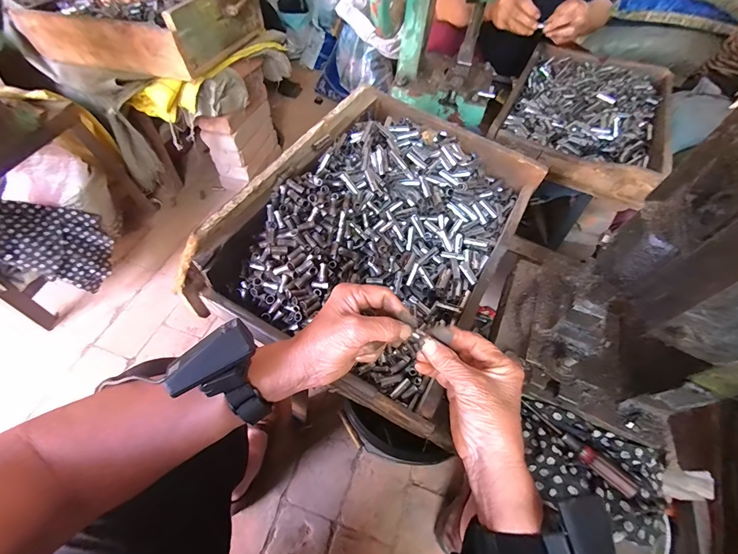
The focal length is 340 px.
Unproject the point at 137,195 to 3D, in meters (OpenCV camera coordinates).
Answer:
(-0.738, -0.259, 1.078)

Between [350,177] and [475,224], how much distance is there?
22.2 centimetres

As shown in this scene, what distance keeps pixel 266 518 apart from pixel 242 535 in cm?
5.0

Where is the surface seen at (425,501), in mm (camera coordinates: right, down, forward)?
(119, 472, 709)

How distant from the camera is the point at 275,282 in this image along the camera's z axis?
0.468m

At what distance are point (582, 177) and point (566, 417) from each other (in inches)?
17.83

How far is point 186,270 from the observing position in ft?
1.353

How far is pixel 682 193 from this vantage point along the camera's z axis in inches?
12.46

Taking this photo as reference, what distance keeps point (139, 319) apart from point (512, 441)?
3.177 feet

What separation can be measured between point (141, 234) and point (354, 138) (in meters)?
0.816

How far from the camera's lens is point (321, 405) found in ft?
2.636

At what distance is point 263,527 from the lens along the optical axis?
26.52 inches

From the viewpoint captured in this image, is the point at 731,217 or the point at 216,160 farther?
the point at 216,160

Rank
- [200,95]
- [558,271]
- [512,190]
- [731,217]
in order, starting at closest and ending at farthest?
[731,217]
[558,271]
[512,190]
[200,95]

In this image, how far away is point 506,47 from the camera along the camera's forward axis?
1.118 meters

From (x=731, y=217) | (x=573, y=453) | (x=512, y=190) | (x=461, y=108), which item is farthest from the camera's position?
(x=461, y=108)

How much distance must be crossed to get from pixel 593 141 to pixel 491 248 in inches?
14.90

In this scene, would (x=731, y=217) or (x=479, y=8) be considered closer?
(x=731, y=217)

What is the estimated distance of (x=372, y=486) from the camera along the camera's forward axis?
0.730m

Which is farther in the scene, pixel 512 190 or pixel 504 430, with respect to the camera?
pixel 512 190

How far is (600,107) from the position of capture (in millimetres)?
735

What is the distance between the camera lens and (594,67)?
826 mm

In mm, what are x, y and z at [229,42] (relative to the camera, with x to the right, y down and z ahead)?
(-352, -590, 850)
